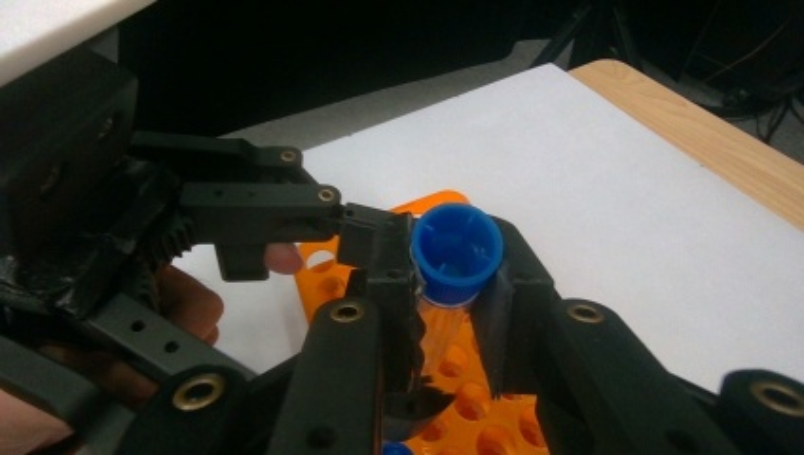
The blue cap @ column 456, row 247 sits 0.09 meters from the camera.
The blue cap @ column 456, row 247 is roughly 0.02 meters across.
